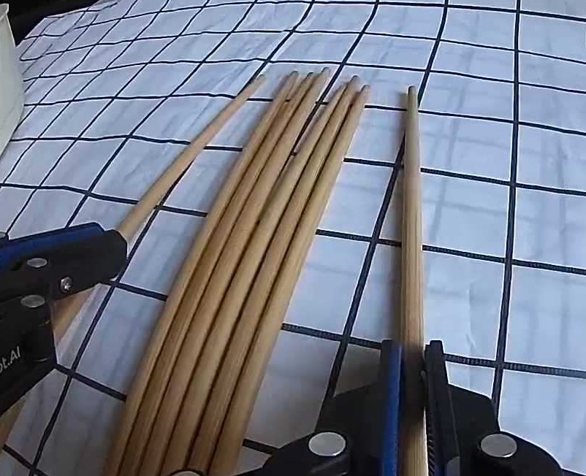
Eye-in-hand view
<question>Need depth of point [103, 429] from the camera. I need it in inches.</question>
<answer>5.2in</answer>
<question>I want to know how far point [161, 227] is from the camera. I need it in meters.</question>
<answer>0.181m</answer>
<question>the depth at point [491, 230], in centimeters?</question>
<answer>14.8cm</answer>
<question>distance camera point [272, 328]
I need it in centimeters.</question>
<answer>13.7cm</answer>
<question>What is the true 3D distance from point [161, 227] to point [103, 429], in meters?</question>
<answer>0.083m</answer>
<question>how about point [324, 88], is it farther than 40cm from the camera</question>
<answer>no</answer>
